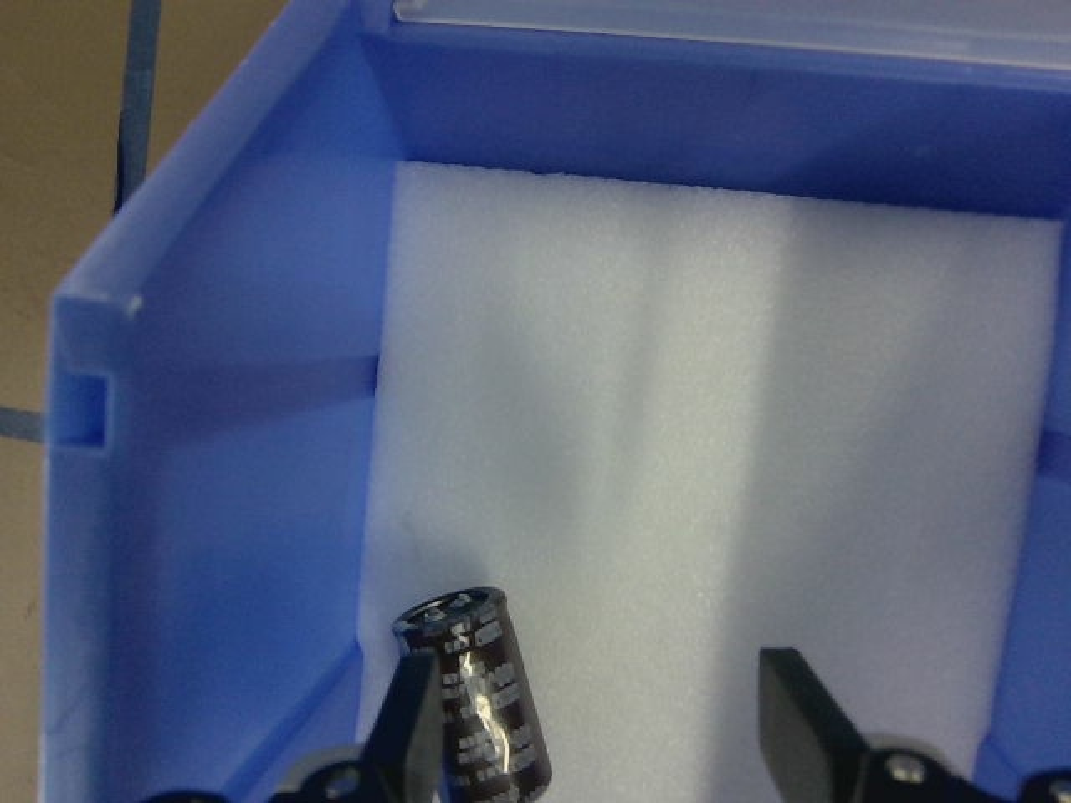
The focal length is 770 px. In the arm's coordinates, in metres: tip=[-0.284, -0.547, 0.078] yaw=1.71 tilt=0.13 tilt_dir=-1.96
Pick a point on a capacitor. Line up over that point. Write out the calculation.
Capacitor: at (496, 760)
Going straight down, the gripper lands at: (607, 594)
Offset right in the image ≈ -0.029 m
Offset up in the image ≈ -0.037 m
Image right, in the arm's axes = (cos(yaw), sin(yaw)) = (cos(1.71), sin(1.71)) = (-0.139, 0.990)
Image up, in the arm's axes = (-sin(yaw), cos(yaw)) = (-0.990, -0.139)
Move = offset right × image right + offset up × image up = -0.029 × (-0.139, 0.990) + (-0.037) × (-0.990, -0.139) = (0.041, -0.024) m
New position = tip + move = (-0.284, -0.547) + (0.041, -0.024) = (-0.243, -0.571) m
Length of the move = √(0.041² + (-0.024)²) = 0.048 m
Lined up before the move (within 0.02 m)? 0.048 ≥ 0.02, so no
